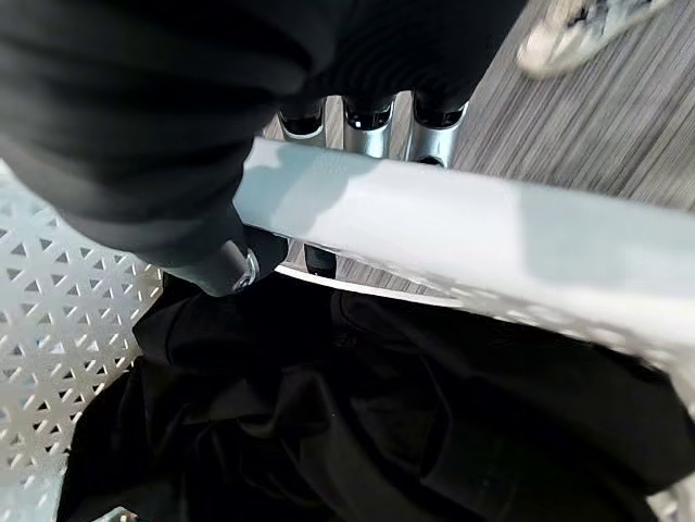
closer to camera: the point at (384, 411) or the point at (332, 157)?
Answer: point at (332, 157)
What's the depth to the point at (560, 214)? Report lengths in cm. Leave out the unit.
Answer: 7.8
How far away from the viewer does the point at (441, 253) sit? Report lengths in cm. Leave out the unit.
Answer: 8.8
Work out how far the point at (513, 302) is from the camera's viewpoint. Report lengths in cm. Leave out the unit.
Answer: 9.6
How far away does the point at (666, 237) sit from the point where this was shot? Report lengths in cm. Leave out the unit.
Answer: 7.3
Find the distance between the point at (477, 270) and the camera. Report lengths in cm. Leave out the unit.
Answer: 8.7
